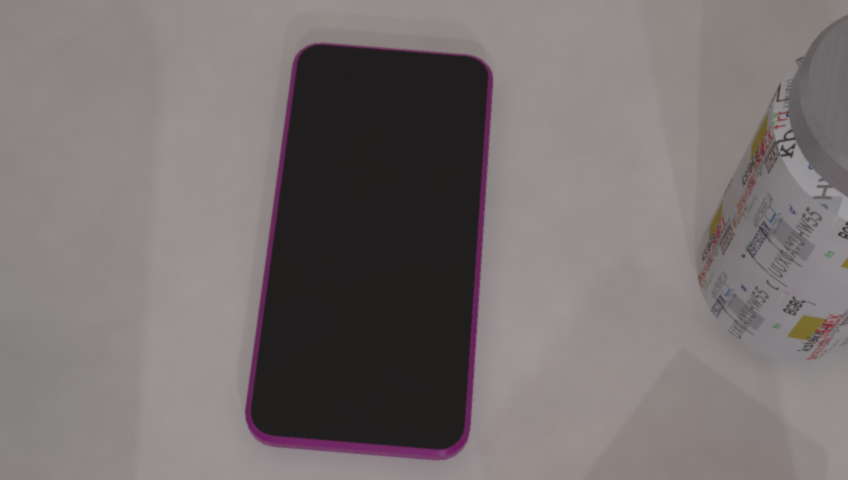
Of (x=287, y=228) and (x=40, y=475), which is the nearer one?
(x=40, y=475)

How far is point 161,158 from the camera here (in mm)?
516

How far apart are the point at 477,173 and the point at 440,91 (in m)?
0.037

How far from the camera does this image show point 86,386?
1.569 ft

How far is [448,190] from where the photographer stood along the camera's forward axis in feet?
1.656

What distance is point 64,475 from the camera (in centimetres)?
46.5

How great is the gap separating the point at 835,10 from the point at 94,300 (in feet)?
1.022

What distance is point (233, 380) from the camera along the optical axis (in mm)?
481

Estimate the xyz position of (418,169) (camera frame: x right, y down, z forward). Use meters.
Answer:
(-0.002, -0.026, 0.508)

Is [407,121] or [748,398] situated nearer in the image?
[748,398]

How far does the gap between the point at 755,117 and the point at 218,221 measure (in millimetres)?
209

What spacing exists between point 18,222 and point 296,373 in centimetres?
12.1

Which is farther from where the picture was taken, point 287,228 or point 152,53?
point 152,53

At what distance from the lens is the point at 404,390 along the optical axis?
0.472 metres

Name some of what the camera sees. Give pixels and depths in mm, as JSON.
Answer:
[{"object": "phone", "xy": [374, 255], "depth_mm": 493}]

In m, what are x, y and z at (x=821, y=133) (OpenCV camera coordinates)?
(0.109, -0.029, 0.377)

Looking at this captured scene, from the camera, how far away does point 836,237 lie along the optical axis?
398 mm

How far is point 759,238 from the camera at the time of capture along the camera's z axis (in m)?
0.430
